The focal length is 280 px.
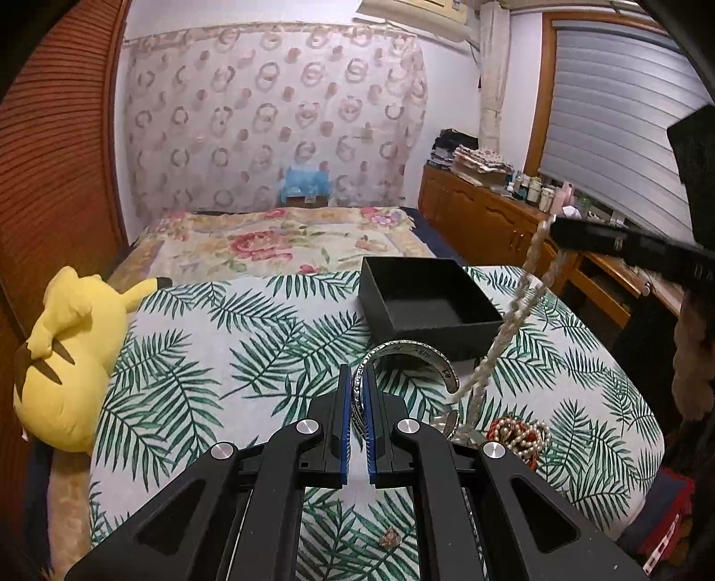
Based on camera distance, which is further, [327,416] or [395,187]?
[395,187]

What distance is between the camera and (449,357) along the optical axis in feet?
0.900

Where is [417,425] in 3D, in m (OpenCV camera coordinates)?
(0.019, 0.037, 0.078)

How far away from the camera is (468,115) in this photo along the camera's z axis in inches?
71.34

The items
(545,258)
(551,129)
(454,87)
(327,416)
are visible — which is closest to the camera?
(327,416)

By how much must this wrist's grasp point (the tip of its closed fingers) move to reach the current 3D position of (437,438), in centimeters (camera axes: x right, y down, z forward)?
(2.4, 0.5, -5.8)

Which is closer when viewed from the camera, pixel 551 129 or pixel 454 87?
pixel 551 129

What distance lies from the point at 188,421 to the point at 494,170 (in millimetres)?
1917

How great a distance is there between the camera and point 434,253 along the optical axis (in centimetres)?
118.1

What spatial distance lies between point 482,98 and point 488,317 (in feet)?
7.393

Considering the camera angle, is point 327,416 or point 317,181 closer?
point 327,416

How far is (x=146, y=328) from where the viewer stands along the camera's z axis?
0.850 feet

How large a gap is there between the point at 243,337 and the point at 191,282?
68.0 centimetres

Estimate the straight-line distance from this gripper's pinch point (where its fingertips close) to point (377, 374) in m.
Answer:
0.138

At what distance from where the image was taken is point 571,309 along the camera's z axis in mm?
1135

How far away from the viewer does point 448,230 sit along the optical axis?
1.942 meters

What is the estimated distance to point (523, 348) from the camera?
1.024 feet

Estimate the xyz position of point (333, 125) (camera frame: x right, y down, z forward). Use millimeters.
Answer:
(-174, -1324, 1725)

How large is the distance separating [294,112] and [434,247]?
4.642 ft

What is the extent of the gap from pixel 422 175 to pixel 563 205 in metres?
1.274

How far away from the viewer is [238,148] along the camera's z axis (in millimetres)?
1606

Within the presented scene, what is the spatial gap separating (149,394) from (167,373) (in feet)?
0.103

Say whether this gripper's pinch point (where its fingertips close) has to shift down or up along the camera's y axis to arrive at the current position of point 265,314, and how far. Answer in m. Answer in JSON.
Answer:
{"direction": "up", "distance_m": 0.023}

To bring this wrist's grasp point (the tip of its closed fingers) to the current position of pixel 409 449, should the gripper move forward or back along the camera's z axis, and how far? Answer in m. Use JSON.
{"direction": "back", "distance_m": 0.058}

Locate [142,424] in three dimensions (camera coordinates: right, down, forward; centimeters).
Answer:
(-19.2, 10.8, 17.2)

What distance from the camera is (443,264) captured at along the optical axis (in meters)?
0.351

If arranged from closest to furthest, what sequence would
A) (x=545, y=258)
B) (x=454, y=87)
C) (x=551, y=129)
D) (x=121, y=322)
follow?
(x=121, y=322) < (x=545, y=258) < (x=551, y=129) < (x=454, y=87)
